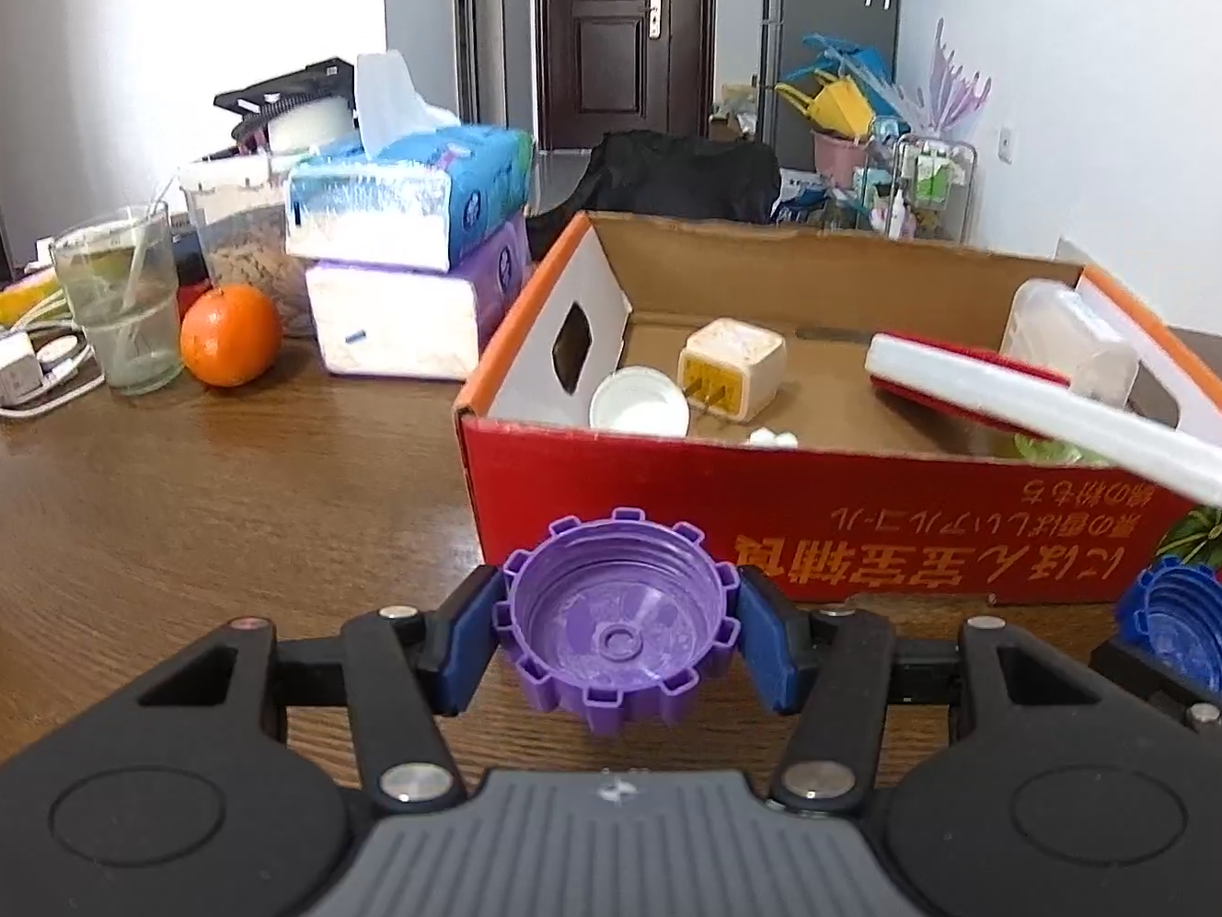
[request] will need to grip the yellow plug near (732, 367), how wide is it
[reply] Something like 2.1 in.
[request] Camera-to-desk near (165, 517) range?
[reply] I'd estimate 10.4 in.
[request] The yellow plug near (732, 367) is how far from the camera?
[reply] Roughly 12.4 in.
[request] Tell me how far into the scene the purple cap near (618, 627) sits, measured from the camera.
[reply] The depth is 5.8 in.
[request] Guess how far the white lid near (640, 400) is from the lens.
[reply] 11.3 in or so.
